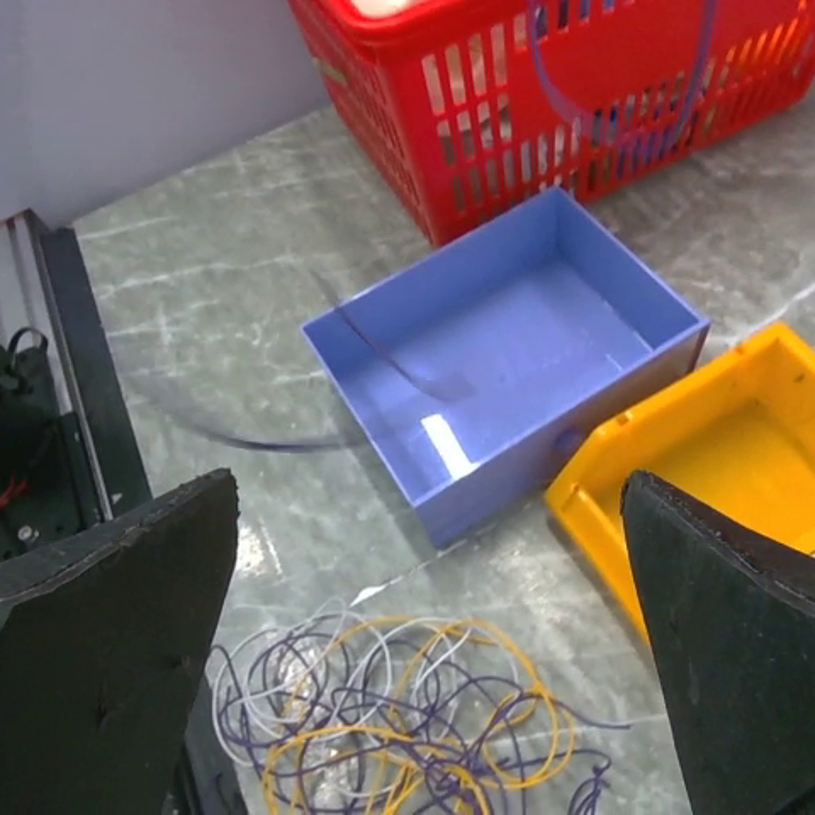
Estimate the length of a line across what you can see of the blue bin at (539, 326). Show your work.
Physical size ~ 23.2 cm
Edges: (371, 437), (648, 269)
Size in the image = sqrt((648 - 371)**2 + (437 - 269)**2) = 324 px
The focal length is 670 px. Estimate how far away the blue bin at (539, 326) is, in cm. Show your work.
Depth = focal length * physical size / size in the image = 670 * 23.2 / 324 = 48.0 cm
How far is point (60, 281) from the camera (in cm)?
63.7
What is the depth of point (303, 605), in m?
0.444
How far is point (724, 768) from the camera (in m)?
0.094
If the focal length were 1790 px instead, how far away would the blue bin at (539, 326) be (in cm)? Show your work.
Depth = focal length * physical size / size in the image = 1790 * 23.2 / 324 = 128.2 cm
